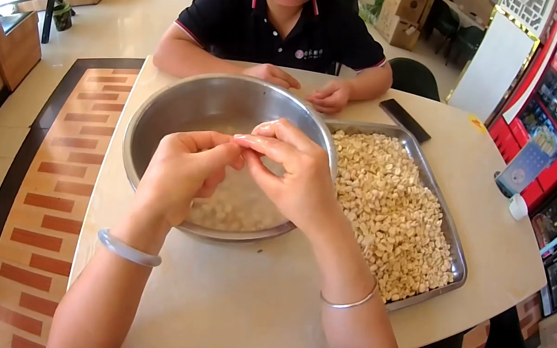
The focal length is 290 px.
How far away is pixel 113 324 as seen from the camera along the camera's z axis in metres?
0.232

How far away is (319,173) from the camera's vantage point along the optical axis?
263mm

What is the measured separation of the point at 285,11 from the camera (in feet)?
2.047

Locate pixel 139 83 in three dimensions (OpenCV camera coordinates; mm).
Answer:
(-316, -212, 580)

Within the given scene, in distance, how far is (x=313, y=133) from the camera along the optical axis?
1.468ft

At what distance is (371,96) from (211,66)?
0.405m

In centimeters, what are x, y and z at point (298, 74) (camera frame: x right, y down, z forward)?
(5.5, -24.0, 66.6)

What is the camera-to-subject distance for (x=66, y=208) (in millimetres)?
1018

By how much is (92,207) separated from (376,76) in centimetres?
70.0

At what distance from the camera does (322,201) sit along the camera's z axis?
27.1cm

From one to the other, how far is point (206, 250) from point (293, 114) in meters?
0.245

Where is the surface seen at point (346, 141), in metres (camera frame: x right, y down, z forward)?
(0.135, -0.062, 0.553)

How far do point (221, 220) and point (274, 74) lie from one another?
320mm

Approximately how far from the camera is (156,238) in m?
0.252

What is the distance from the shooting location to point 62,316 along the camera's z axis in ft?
0.686

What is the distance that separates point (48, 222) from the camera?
36.75 inches
